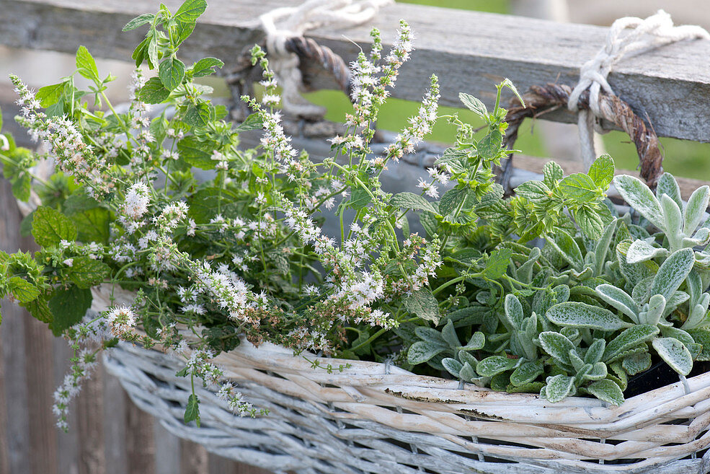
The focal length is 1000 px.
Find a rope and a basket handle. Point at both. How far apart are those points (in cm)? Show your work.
Rope: pixel (615, 53), depth ≈ 75.2 cm
Basket handle: pixel (605, 110), depth ≈ 73.7 cm
Gap in the image plane ≈ 4.6 cm
Depth gap = 75.2 − 73.7 = 1.5 cm
Total distance = √(gap in the image plane² + depth gap²) = √(4.6² + 1.5²) = 4.8 cm
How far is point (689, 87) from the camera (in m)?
0.74
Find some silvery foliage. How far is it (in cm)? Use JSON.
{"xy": [602, 299], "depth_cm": 66.7}
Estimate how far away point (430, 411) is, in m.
0.65
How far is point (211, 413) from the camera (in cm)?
76.3
